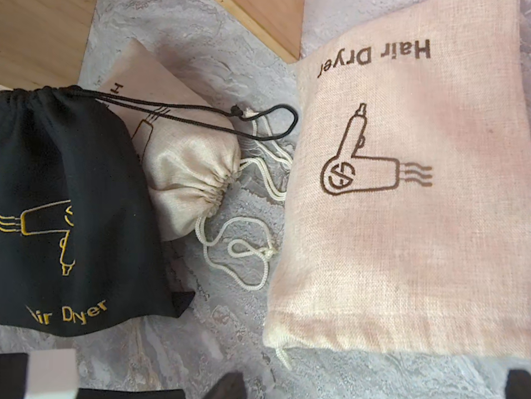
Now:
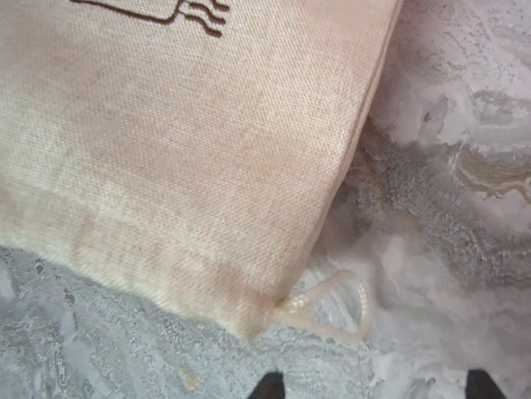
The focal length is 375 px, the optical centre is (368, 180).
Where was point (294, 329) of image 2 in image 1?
[437, 380]
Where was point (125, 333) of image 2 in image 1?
[311, 383]
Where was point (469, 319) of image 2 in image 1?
out of view
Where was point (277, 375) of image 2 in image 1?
on the gripper
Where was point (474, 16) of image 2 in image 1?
out of view
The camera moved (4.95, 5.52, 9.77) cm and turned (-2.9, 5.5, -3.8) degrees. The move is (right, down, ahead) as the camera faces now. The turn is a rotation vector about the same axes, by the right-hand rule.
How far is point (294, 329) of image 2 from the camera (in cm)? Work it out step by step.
In image 1: (437, 380)
Lens distortion: small, but non-square pixels can throw off triangulation
Estimated depth: about 17.7 cm
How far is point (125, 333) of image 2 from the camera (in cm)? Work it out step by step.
In image 1: (311, 383)
Lens distortion: small, but non-square pixels can throw off triangulation
Estimated depth: about 20.6 cm
